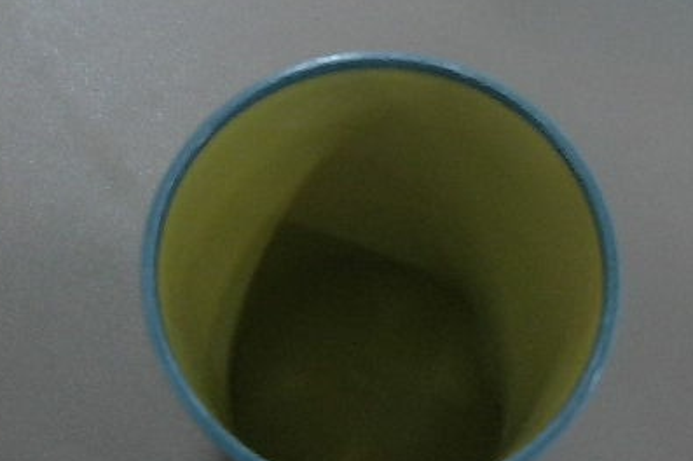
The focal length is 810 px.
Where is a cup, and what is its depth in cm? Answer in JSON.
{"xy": [369, 379], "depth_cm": 22.4}
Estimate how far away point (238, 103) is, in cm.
15.3
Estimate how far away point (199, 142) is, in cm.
15.3
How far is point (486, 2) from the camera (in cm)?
33.8
